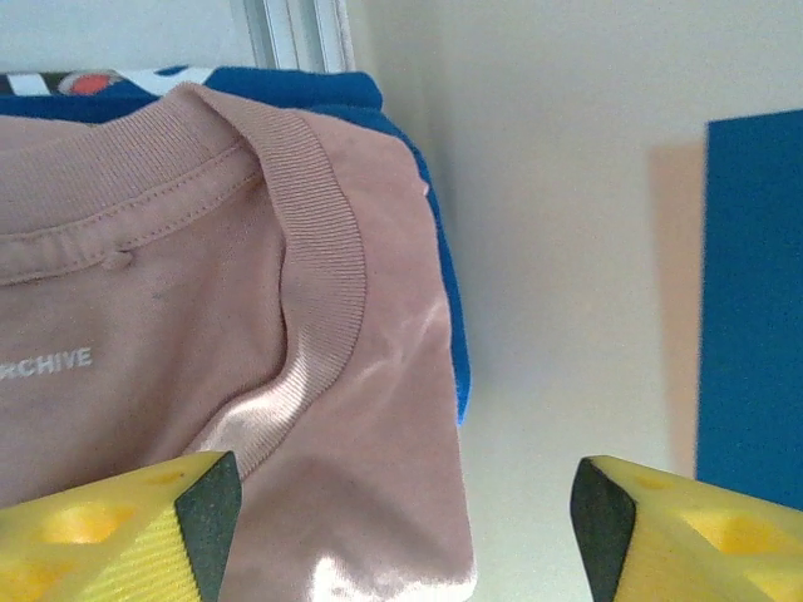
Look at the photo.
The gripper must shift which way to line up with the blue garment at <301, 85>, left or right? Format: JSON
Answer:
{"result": "left"}
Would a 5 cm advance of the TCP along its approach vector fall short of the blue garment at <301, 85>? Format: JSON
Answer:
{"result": true}
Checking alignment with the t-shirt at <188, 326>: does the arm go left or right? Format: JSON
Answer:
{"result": "left"}
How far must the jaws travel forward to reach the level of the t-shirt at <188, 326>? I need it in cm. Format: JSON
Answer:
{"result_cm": 4.7}
